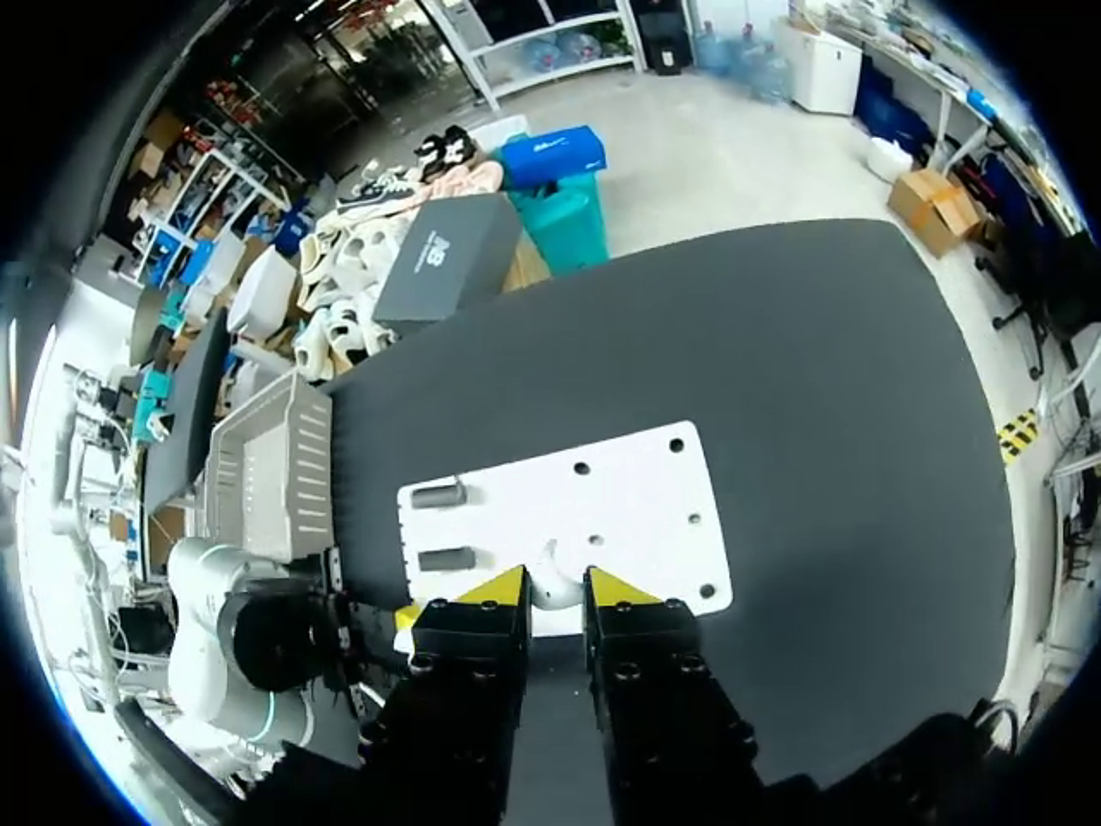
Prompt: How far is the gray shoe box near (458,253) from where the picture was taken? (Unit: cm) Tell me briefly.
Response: 60.9 cm from the camera.

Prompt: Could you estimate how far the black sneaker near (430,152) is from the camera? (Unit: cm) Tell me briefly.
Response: The black sneaker near (430,152) sits about 86.9 cm away.

